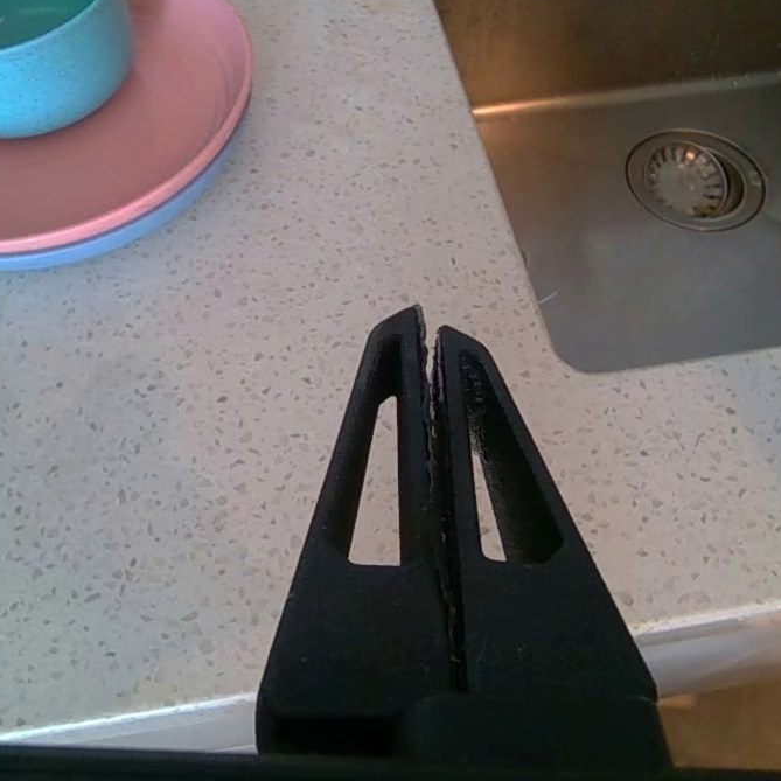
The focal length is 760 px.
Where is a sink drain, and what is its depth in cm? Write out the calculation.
Pixel: (696, 181)
Edge pixels: (627, 180), (764, 180)
Span in pixels = 764 - 627 = 137 px
True span: about 12.0 cm
Distance from the camera = focal length * true span / span in pixels = 760 * 12.0 / 137 = 66.6 cm
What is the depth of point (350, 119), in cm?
39.4
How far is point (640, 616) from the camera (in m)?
0.265
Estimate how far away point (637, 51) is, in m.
0.685
